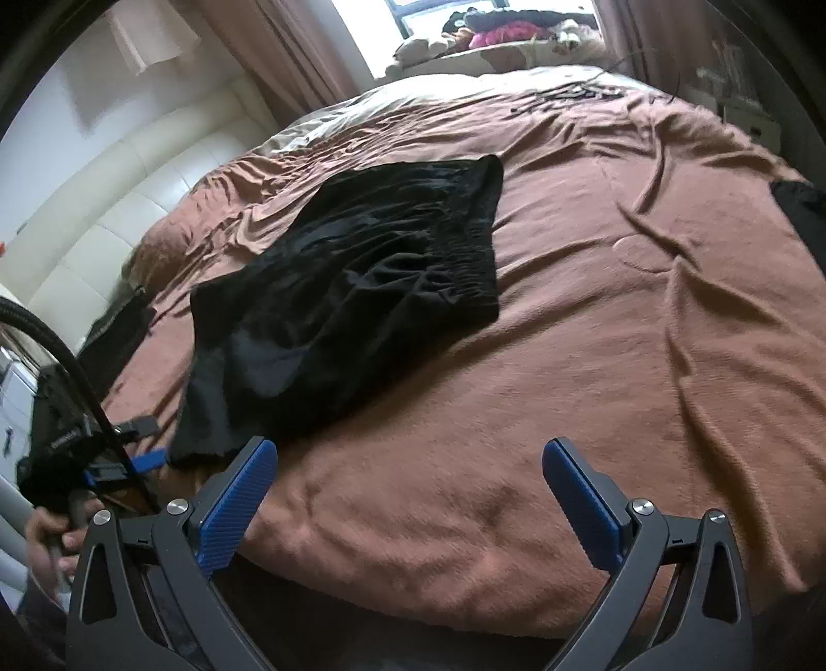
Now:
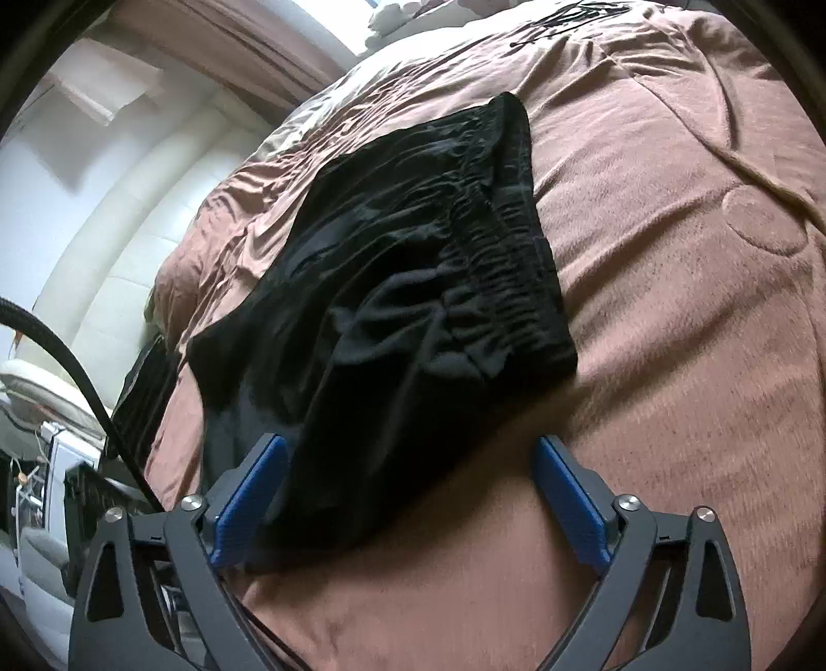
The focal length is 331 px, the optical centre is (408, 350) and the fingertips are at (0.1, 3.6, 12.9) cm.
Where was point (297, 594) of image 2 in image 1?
[276, 471]
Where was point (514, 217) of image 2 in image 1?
[477, 236]
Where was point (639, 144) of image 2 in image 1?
[574, 205]
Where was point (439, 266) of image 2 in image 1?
[426, 253]
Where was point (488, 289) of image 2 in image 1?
[454, 268]
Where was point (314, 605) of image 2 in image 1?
[291, 476]
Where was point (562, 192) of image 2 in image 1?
[511, 228]
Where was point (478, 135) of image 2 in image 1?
[465, 181]
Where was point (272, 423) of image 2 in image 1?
[272, 349]
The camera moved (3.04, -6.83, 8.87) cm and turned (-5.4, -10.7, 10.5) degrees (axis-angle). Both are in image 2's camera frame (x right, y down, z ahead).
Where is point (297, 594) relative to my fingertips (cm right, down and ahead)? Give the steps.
In image 1: (276, 471)
Lens distortion: too large to triangulate
Depth ≈ 15.4 cm
Right of the camera ≈ -6.9 cm
Down from the camera ≈ 15.2 cm
Offset = (right, down, depth) - fingertips = (-6.9, 15.2, 15.4) - (0.1, 3.6, 12.9) = (-7.0, 11.6, 2.5) cm
Would closing now pinch that exact spot? no
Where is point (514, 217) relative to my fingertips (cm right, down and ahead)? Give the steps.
In image 1: (477, 236)
Lens distortion: noticeable, but triangulation still works here
Corrected for the turn = (477, 236) rotated by (5.4, 10.7, -10.5) degrees = (521, 175)
Disparity in y = 175 - 217 = -42 px
Pixels from centre = 175 - 350 = -175 px
Depth = (focal length * move down - pixels from centre * move ahead) / disparity = (331 * (-6.83) - (-175) * 8.87) / (-42) = (-2260.73 - (-1552.25)) / (-42) = -708.48 / (-42) = 16.9 cm
Right of the camera ≈ 6.0 cm
Down from the camera ≈ -7.5 cm
Offset = (right, down, depth) - fingertips = (6.0, -7.5, 16.9) - (0.1, 3.6, 12.9) = (5.9, -11.1, 4.0) cm
Would closing now pinch that exact spot? no
